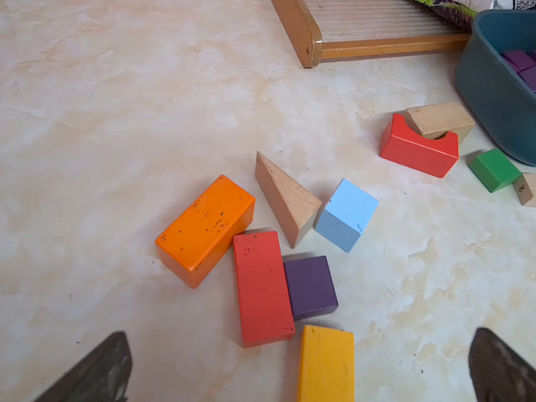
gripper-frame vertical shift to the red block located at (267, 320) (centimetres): down: 8
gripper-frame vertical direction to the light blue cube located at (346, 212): down
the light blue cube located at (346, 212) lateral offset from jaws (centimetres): right: 3
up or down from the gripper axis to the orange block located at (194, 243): down
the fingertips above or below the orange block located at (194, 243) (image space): below
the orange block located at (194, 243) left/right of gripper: left
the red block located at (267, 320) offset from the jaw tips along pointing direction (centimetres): 7
